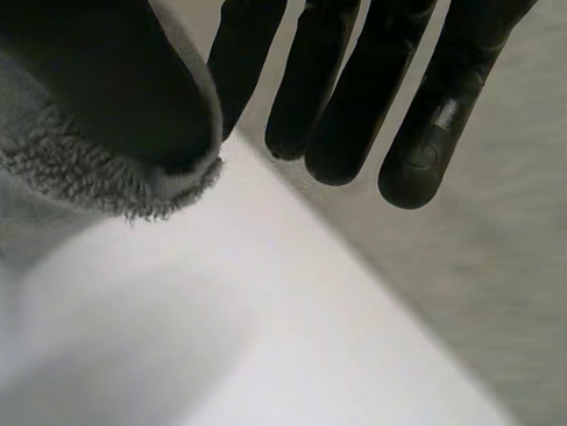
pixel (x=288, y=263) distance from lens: 53.6 cm
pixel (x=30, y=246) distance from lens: 30.9 cm
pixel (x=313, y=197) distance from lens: 73.2 cm
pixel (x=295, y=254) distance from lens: 56.5 cm
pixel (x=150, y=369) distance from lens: 30.6 cm
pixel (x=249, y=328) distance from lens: 40.5 cm
